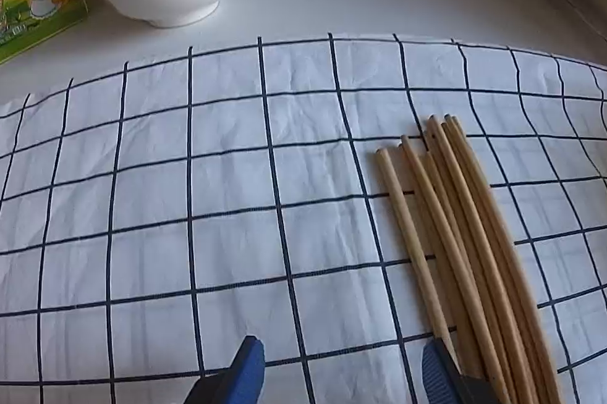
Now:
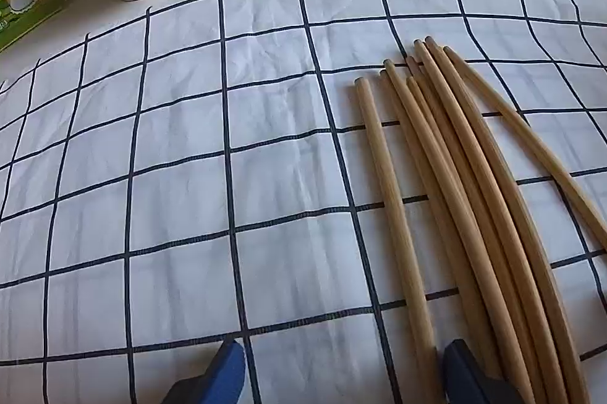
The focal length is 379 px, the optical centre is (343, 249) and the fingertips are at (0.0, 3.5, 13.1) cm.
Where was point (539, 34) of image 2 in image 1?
[528, 109]
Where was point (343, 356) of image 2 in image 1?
[379, 376]
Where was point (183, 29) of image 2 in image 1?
[226, 78]
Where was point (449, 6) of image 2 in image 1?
[457, 81]
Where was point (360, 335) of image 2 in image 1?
[391, 360]
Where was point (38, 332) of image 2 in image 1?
[102, 355]
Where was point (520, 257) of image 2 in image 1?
[503, 304]
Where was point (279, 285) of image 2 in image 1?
[330, 321]
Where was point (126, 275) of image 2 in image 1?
[194, 309]
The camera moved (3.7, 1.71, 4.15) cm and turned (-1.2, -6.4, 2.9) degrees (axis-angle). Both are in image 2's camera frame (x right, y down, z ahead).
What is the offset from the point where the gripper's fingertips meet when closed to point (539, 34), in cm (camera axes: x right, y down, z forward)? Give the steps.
Match in image 1: (528, 109)
Lens distortion: too large to triangulate
Estimated depth ≈ 19.1 cm
Right of the camera ≈ 12.7 cm
Down from the camera ≈ -13.8 cm
From the fingertips = (right, down, depth) − fingertips = (12.7, -13.8, 19.1) − (0.0, 3.5, 13.1) = (12.7, -17.3, 6.0) cm
If I closed now, would that point be between the fingertips? no
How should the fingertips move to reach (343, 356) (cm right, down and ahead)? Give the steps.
Match in image 1: (379, 376)
Lens distortion: small
With the camera's turn undone = (379, 376) rotated by (1.2, 6.4, -2.9) degrees = (428, 366)
Parallax in x = 428 − 343 = 85 px
Pixels from centre = 428 − 343 = 85 px
Depth = (focal length × move right − pixels from centre × move ahead) ÷ parallax = (379 × 3.7 − 85 × 4.15) ÷ 85 = (1402.3 − 352.75) ÷ 85 = 1049.55 ÷ 85 = 12.3 cm
Right of the camera = (x − centre x) × depth ÷ focal length = (343 − 343) × 12.3 ÷ 379 = 0.0 cm
Down from the camera = (y − centre y) × depth ÷ focal length = (356 − 249) × 12.3 ÷ 379 = 3.5 cm
From the fingertips = (right, down, depth) − fingertips = (0.0, 3.5, 12.3) − (0.0, 3.5, 13.1) = (0.0, 0.0, -0.8) cm
If I closed now, would that point be between the fingertips? yes
